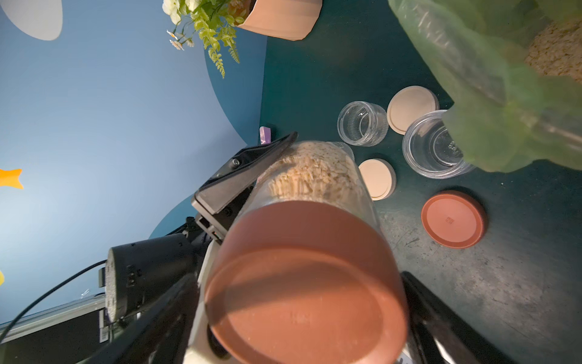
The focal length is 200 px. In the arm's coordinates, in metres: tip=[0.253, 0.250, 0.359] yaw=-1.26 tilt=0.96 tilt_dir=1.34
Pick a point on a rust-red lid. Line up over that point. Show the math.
Rust-red lid: at (453, 216)
Spot straight below the gripper: (292, 286)
Error right in the image ≈ -0.012 m (measured parallel to the ground, though from here the point appears right of the landing spot)
Error up in the image ≈ -0.021 m (measured parallel to the ground, though from here the point appears above the landing spot)
Image right, in the arm's axes = (cos(yaw), sin(yaw)) = (cos(-1.26), sin(-1.26)) = (0.306, -0.952)
Image up, in the arm's axes = (-sin(yaw), cos(yaw)) = (0.952, 0.306)
Move = error right × image right + error up × image up = -0.012 × (0.306, -0.952) + (-0.021) × (0.952, 0.306) = (-0.024, 0.005) m
Target = tip + move = (0.253, 0.250) + (-0.024, 0.005) = (0.229, 0.255) m
Length of the move = √((-0.024)² + 0.005²) = 0.025 m
Already lined up (within 0.02 m)? 0.025 ≥ 0.02, so no
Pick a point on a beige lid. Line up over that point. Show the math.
Beige lid: at (415, 101)
Spot straight below the gripper: (292, 286)
Error right in the image ≈ -0.069 m (measured parallel to the ground, though from here the point appears right of the landing spot)
Error up in the image ≈ 0.155 m
Image right, in the arm's axes = (cos(yaw), sin(yaw)) = (cos(-1.26), sin(-1.26)) = (0.306, -0.952)
Image up, in the arm's axes = (-sin(yaw), cos(yaw)) = (0.952, 0.306)
Move = error right × image right + error up × image up = -0.069 × (0.306, -0.952) + 0.155 × (0.952, 0.306) = (0.126, 0.113) m
Target = tip + move = (0.253, 0.250) + (0.126, 0.113) = (0.379, 0.363) m
Length of the move = √(0.126² + 0.113²) = 0.169 m
Already lined up (within 0.02 m)? 0.169 ≥ 0.02, so no
